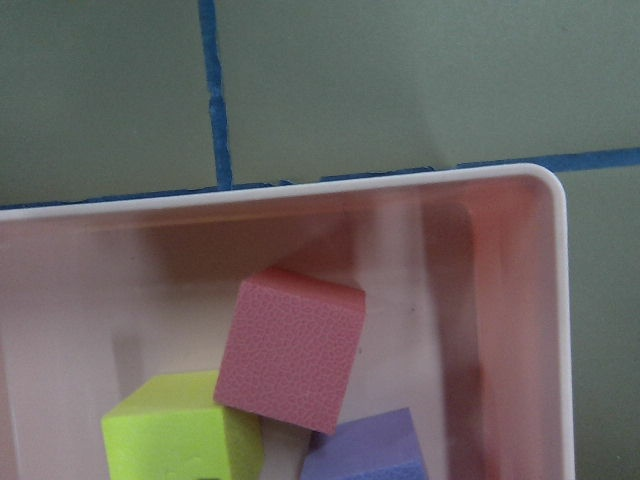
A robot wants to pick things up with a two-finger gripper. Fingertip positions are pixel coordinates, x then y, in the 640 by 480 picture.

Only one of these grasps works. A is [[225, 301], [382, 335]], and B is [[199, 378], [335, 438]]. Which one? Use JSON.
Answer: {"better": "A", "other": "blocked"}

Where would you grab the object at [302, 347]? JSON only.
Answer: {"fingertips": [[223, 319], [372, 361]]}

